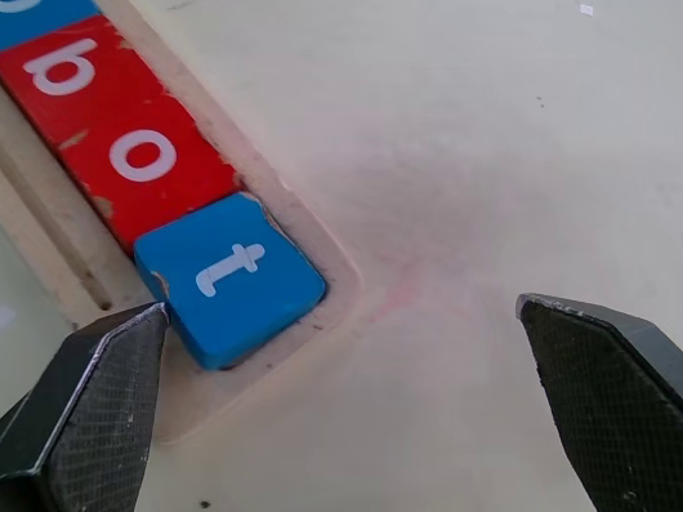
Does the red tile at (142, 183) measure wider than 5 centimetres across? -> no
